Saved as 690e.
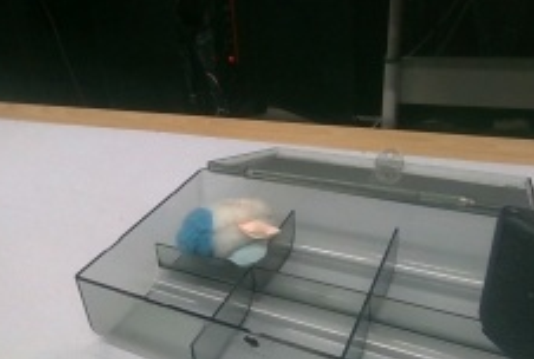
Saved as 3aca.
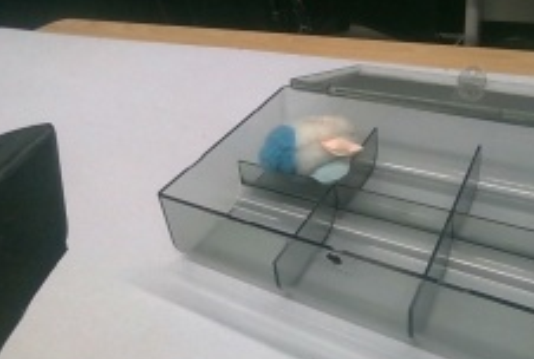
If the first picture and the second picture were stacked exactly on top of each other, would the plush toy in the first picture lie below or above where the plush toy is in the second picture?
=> below
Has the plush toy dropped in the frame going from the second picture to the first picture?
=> yes
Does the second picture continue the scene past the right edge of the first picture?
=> no
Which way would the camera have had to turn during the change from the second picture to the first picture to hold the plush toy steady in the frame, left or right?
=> left
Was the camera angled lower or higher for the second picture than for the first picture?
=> lower
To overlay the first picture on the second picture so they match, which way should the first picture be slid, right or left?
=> right
